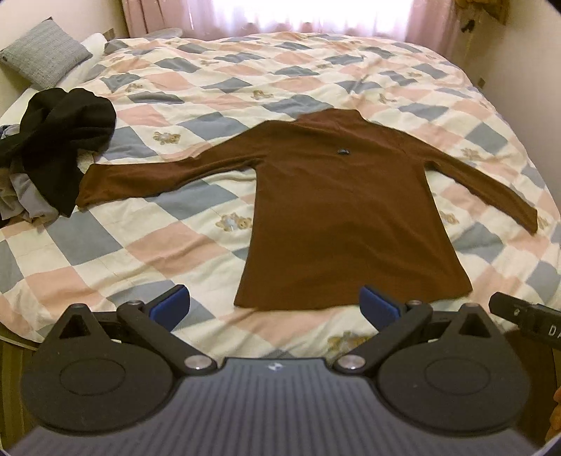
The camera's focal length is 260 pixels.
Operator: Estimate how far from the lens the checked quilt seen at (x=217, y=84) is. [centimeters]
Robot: Approx. 85.1 cm.
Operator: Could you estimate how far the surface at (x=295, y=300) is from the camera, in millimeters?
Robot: Approx. 435 mm.
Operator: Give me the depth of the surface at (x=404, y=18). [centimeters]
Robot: Approx. 139.5 cm.
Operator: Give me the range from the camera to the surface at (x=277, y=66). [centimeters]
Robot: Approx. 94.1 cm.
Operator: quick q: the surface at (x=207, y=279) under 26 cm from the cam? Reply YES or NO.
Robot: NO.
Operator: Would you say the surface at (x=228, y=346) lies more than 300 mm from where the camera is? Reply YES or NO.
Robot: YES.
